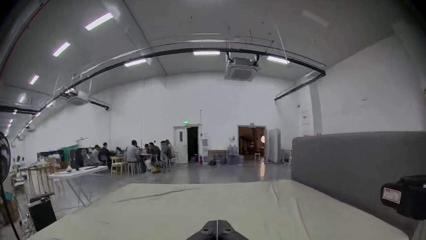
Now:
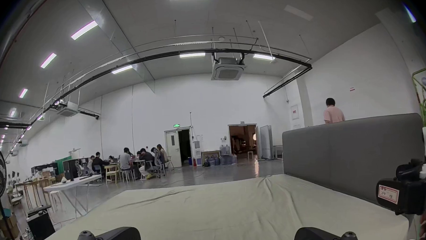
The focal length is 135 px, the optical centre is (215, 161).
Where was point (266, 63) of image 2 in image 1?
[280, 66]
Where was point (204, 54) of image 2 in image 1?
[218, 53]
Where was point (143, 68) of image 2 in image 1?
[157, 62]
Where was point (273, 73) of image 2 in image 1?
[286, 77]
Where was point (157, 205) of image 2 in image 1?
[162, 202]
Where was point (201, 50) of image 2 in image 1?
[215, 49]
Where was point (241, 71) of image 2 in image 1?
[254, 72]
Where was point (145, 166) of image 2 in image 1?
[151, 159]
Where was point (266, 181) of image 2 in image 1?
[273, 186]
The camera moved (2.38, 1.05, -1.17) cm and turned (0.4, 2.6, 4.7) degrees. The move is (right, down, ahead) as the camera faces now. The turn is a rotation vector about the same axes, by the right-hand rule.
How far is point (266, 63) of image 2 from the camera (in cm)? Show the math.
Match in image 1: (280, 66)
Lens distortion: too large to triangulate
Depth by eye ~ 568.7 cm
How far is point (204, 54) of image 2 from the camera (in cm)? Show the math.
Match in image 1: (218, 53)
Lens distortion: too large to triangulate
Depth by eye ~ 486.7 cm
